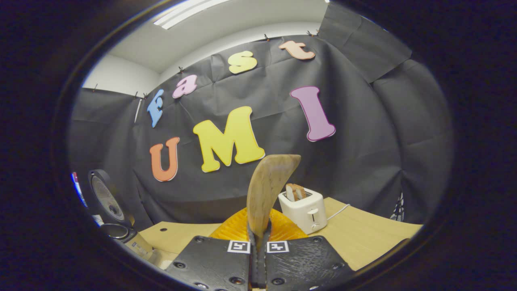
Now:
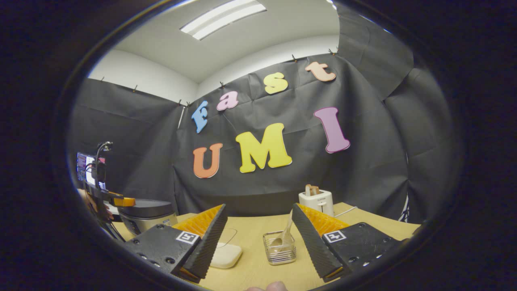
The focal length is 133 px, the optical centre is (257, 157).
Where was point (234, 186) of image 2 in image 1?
[197, 189]
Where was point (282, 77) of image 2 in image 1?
[251, 55]
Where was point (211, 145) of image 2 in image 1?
[167, 140]
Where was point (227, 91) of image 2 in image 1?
[185, 76]
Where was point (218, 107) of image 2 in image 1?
[174, 95]
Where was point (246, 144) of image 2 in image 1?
[206, 136]
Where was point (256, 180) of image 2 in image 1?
[223, 180]
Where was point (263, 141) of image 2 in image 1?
[227, 130]
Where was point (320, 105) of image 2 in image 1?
[297, 84]
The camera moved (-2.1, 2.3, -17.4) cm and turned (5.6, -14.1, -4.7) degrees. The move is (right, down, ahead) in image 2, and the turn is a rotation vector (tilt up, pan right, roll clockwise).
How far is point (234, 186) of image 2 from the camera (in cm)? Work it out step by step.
In image 1: (197, 189)
Lens distortion: too large to triangulate
Depth: about 87.9 cm
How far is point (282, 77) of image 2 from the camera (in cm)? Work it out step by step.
In image 1: (251, 55)
Lens distortion: too large to triangulate
Depth: about 88.0 cm
